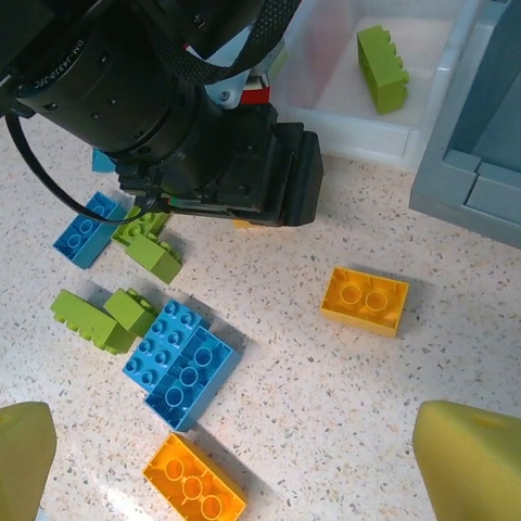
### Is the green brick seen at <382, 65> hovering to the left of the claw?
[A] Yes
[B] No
[B]

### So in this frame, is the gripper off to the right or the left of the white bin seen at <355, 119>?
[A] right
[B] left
[B]

